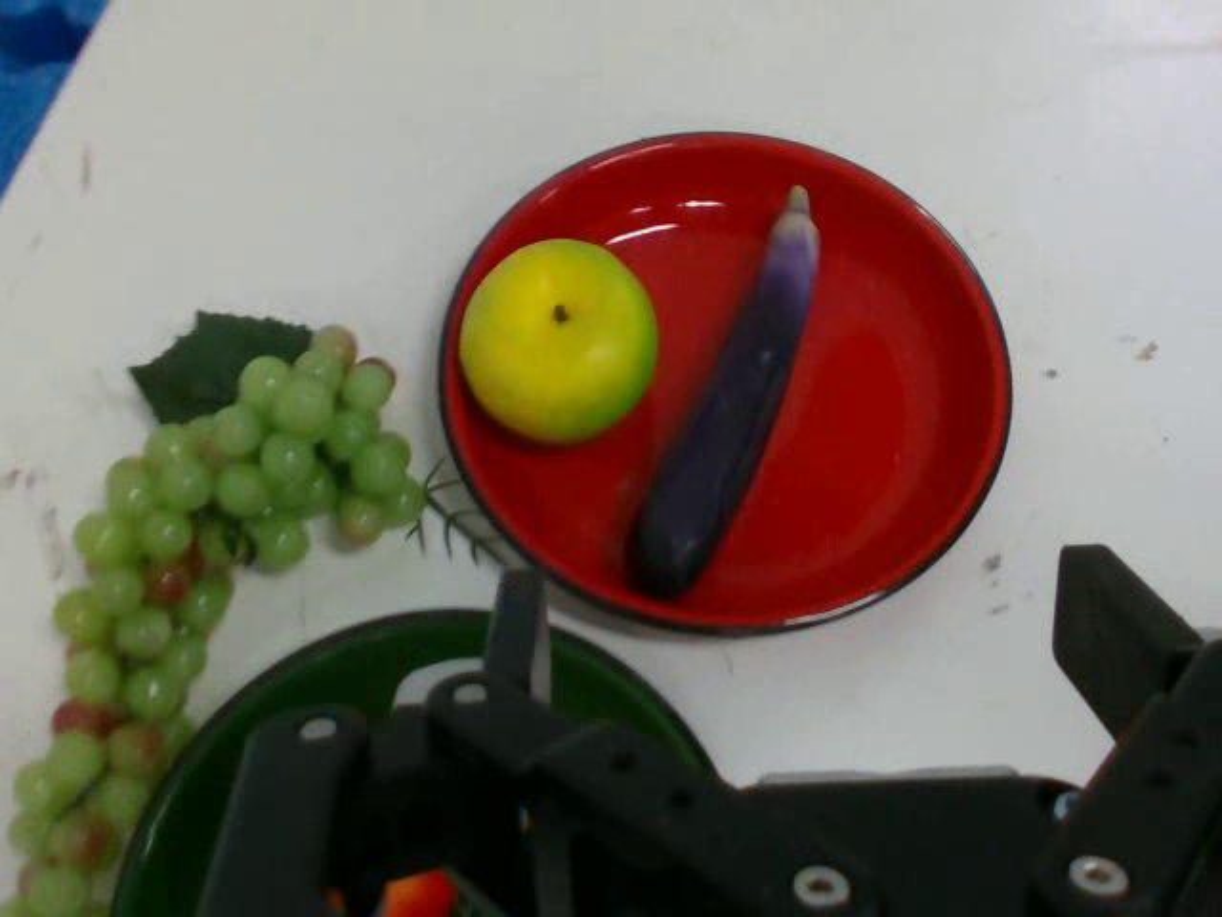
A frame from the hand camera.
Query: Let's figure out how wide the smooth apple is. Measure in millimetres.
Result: roughly 83 millimetres
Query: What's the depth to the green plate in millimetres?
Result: roughly 452 millimetres
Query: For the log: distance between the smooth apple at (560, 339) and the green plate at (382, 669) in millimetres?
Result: roughly 147 millimetres
